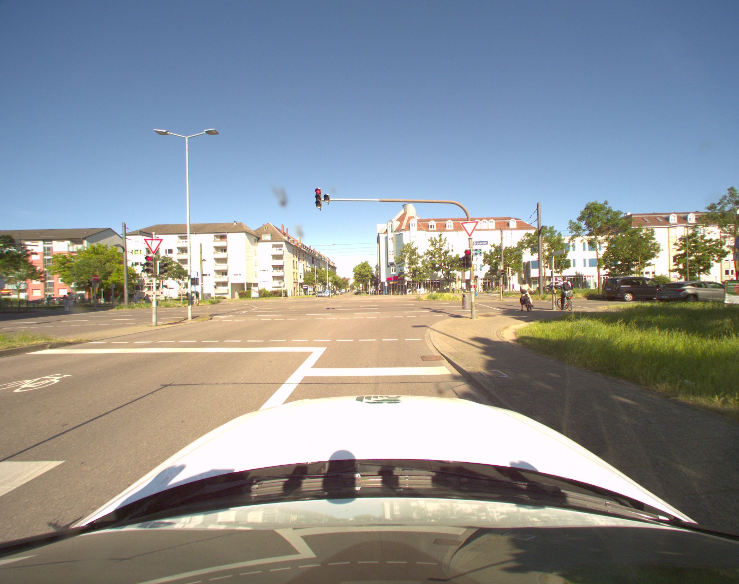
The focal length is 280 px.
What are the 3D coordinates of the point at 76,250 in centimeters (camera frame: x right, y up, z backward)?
(-6080, 794, -5632)

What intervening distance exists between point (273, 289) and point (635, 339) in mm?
70697

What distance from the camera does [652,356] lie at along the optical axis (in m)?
4.39

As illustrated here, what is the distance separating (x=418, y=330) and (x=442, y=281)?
54005 mm

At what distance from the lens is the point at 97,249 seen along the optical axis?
57.0m

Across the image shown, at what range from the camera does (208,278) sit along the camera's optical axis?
204 ft

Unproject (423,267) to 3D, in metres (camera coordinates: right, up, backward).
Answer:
(8.87, 4.16, -50.32)

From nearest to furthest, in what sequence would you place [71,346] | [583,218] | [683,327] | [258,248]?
[683,327] < [71,346] < [583,218] < [258,248]

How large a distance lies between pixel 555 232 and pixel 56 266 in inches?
3338

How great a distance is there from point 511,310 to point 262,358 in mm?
14136

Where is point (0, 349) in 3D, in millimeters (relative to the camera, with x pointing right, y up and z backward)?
(-9112, -1427, -6734)

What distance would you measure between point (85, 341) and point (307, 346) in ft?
23.6

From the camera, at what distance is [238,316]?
54.7 feet

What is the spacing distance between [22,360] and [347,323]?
917cm

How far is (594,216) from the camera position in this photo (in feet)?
77.3

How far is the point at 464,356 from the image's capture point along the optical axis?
19.8 feet

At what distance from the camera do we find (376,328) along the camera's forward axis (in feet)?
34.9

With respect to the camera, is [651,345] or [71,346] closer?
[651,345]

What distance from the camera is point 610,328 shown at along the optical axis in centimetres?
714

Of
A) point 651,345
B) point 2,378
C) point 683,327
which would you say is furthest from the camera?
point 683,327

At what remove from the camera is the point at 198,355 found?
667cm

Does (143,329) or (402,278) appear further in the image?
(402,278)

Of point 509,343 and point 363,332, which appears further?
point 363,332
